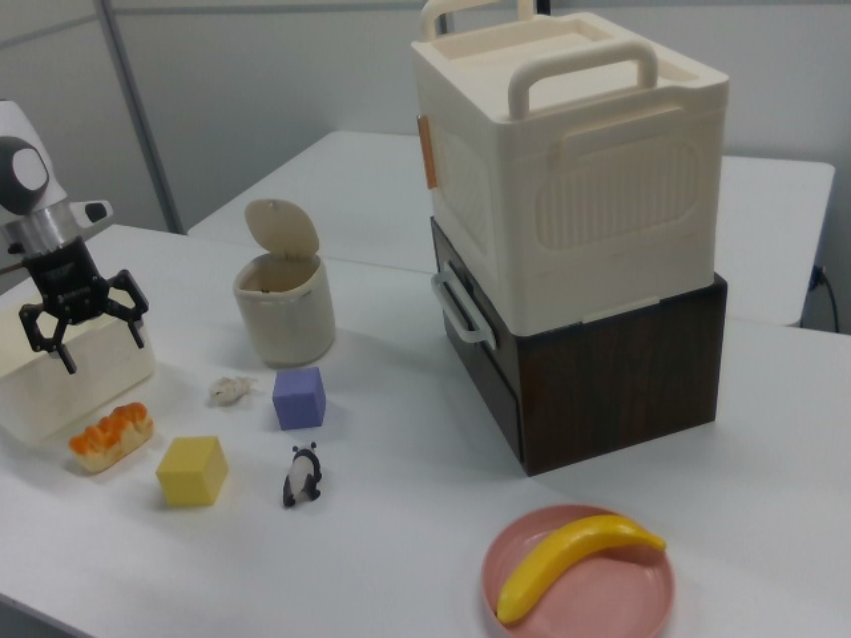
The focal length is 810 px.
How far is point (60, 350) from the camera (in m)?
1.05
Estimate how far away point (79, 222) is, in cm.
101.1
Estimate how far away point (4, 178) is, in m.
0.87
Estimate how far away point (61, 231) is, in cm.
98.7
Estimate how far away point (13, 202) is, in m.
0.88
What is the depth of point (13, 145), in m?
0.89
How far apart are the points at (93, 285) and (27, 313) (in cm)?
8.8
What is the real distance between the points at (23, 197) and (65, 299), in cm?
18.4
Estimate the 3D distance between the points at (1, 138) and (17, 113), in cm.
7.1
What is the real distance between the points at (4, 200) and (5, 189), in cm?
1.2
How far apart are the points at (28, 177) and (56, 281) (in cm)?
15.2
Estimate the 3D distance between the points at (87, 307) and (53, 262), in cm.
7.9
